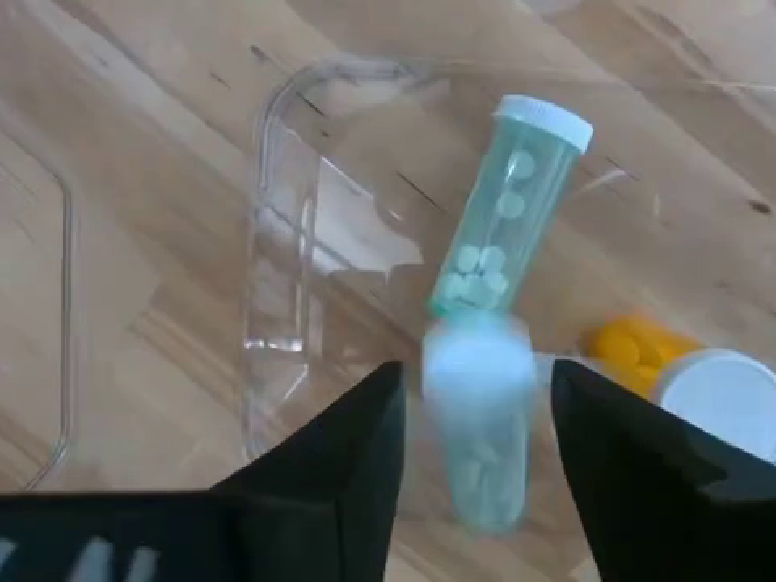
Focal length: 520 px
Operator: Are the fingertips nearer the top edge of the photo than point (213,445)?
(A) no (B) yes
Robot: (B)
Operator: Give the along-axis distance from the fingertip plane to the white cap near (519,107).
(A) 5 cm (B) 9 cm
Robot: (A)
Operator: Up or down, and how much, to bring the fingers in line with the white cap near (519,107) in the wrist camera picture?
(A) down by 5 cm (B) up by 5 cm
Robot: (B)
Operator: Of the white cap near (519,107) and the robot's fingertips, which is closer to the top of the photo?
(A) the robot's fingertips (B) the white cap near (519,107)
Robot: (B)
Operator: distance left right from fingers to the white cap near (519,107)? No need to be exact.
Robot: right by 1 cm
